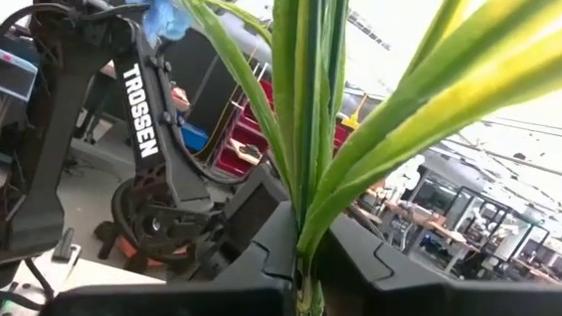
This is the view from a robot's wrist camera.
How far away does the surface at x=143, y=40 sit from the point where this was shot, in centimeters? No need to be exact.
It's roughly 32cm from the lens.

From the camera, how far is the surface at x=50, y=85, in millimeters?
It's roughly 332mm from the lens.

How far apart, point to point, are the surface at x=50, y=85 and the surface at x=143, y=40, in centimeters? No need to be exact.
About 11cm, straight-line.

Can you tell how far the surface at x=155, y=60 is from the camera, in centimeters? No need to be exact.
I'd estimate 33cm.

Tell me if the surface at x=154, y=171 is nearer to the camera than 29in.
yes

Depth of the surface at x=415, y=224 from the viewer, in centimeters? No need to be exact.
Approximately 369cm.

